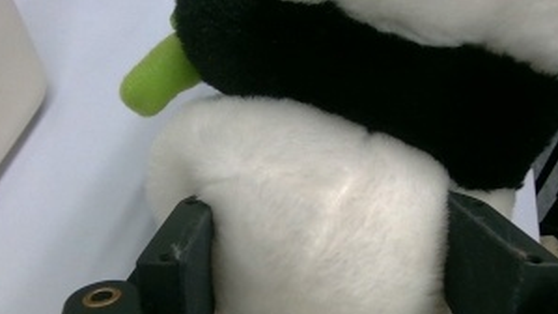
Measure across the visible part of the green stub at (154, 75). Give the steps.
True span ≈ 1.4 cm
Edges: (143, 60), (171, 97)
Apparent span = √((171 − 143)² + (97 − 60)²) = 46 px
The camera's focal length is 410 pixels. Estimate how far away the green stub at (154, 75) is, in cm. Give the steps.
Distance = focal length × true span ÷ apparent span = 410 × 1.4 ÷ 46 = 12.5 cm
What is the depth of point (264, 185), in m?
0.09
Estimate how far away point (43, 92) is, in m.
0.24
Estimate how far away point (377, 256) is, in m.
0.09
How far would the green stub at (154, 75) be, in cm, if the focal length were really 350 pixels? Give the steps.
Distance = focal length × true span ÷ apparent span = 350 × 1.4 ÷ 46 = 10.7 cm
